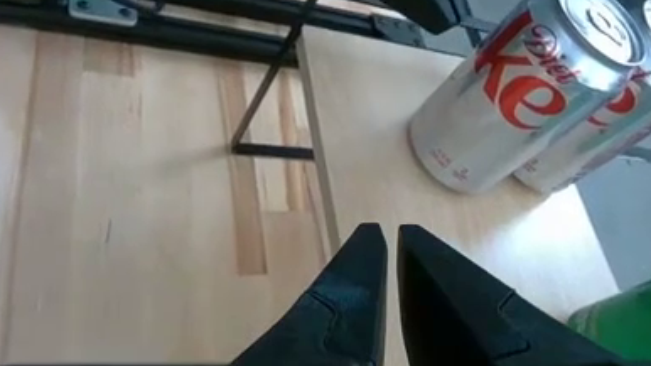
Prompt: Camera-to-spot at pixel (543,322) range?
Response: 66mm

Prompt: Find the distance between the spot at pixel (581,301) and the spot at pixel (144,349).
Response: 269mm

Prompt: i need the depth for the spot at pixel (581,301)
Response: 323mm

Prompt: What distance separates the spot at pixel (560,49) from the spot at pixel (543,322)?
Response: 200mm

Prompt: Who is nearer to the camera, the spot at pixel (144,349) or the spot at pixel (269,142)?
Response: the spot at pixel (144,349)

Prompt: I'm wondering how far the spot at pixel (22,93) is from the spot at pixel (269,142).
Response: 186mm

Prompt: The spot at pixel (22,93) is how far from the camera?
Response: 398mm

